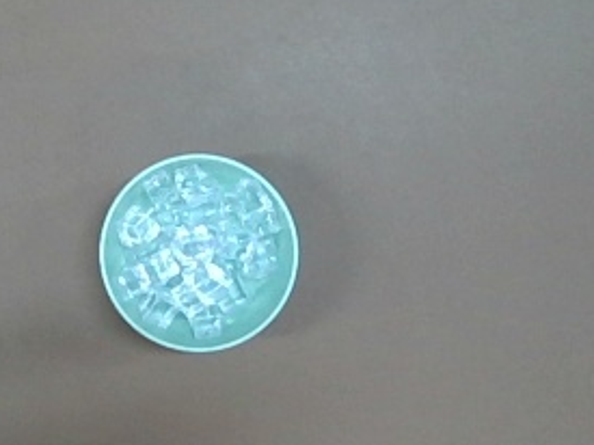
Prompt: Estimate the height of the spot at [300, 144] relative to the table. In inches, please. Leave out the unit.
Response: 0.0

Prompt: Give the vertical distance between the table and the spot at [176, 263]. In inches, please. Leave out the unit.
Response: 1.6

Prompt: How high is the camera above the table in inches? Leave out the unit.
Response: 24.2

